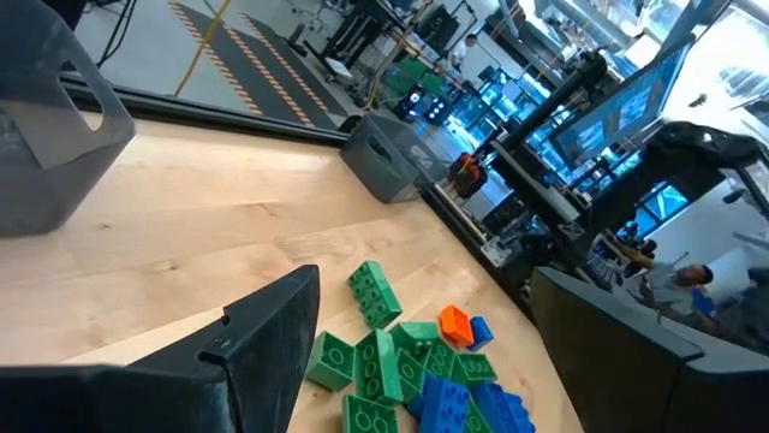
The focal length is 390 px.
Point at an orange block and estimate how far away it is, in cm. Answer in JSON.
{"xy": [454, 320], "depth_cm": 48.0}
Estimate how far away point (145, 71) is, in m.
2.129
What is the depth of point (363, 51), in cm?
457.1
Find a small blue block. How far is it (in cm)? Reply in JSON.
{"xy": [482, 332], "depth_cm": 48.8}
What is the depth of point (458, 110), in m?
4.602
